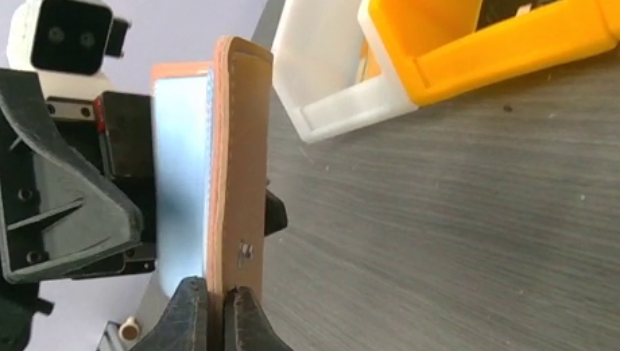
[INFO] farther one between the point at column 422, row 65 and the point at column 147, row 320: the point at column 147, row 320
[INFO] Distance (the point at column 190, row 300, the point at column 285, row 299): 34.9 cm
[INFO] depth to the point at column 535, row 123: 33.5 cm
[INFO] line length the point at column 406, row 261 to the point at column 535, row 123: 10.7 cm
